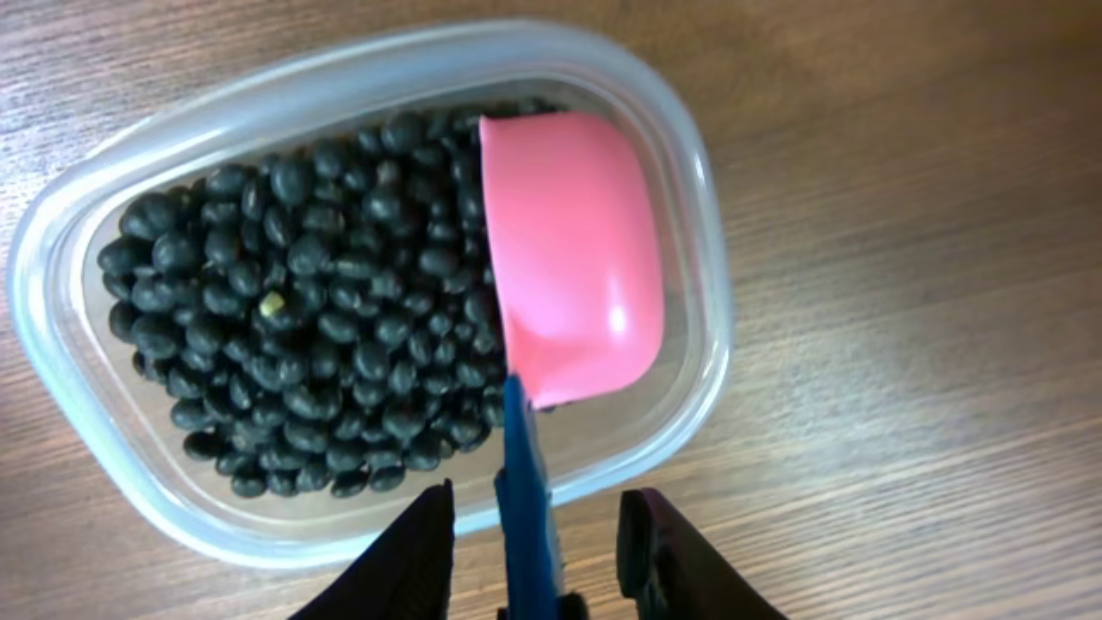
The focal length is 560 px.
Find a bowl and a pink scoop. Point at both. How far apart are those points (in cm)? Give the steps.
Bowl: pixel (488, 61), depth: about 11.3 cm
Pink scoop: pixel (563, 183), depth: about 12.5 cm
Offset across the image: about 2.7 cm
Depth offset = 12.5 - 11.3 = 1.2 cm
Distance = sqrt(offset across the image^2 + depth offset^2) = sqrt(2.7^2 + 1.2^2) = 3.0 cm
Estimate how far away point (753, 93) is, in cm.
19.1
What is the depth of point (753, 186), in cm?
20.2
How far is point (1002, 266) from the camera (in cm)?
22.4
